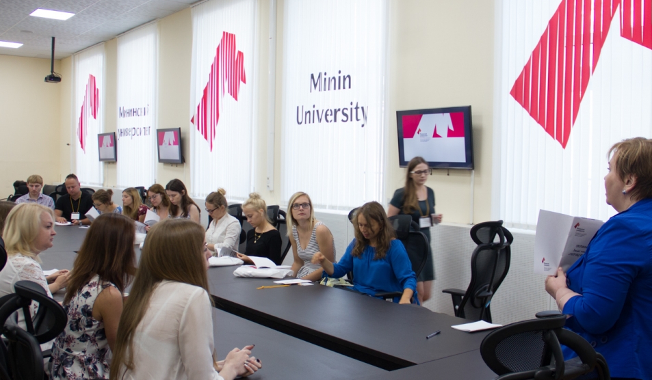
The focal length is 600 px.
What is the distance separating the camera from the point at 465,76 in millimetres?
5121

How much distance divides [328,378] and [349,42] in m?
4.74

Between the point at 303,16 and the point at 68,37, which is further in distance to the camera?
the point at 68,37

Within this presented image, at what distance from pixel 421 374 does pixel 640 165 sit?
3.29 ft

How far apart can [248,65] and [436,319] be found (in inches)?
223

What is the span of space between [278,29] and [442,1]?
8.69ft

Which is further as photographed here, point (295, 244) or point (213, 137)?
point (213, 137)

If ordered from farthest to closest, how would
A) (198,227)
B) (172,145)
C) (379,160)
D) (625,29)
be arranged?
(172,145)
(379,160)
(625,29)
(198,227)

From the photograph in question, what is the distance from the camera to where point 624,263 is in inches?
62.0

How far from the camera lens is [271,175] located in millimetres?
7488

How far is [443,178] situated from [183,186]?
2577 millimetres

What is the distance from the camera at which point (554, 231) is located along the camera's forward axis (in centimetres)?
196

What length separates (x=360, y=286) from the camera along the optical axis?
386 cm

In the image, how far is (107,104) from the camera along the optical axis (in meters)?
11.9

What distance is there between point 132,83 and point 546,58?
26.8 ft

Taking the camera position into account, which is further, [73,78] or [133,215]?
[73,78]

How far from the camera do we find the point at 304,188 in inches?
274

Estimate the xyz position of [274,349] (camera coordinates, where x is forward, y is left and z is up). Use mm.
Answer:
(2430, 209, -653)

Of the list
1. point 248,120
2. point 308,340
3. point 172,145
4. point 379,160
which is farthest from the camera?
point 172,145

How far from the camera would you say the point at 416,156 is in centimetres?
539

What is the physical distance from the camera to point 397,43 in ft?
18.8

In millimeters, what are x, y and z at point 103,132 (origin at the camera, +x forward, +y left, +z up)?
(12008, 4379, 1135)

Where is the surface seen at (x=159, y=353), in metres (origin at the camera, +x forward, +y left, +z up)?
(1.79, 0.50, -0.49)
